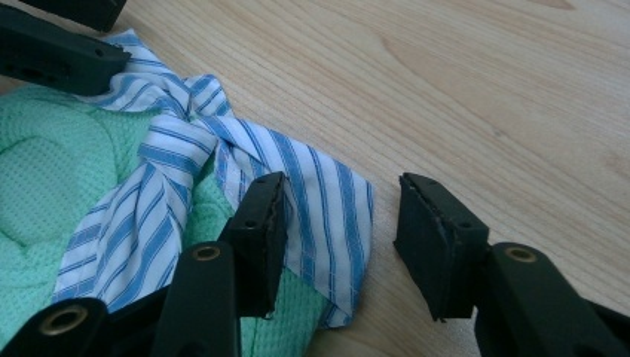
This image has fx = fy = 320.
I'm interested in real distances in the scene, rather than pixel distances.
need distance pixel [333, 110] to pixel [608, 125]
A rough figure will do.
About 96 mm
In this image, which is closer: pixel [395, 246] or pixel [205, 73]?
Pixel [395, 246]
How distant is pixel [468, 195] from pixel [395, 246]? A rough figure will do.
About 31 mm
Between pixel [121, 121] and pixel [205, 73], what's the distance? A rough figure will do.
About 37 mm
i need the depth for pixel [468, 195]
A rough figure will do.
About 110 mm
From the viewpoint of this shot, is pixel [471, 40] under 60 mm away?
Nope
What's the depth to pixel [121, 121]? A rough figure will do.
About 122 mm
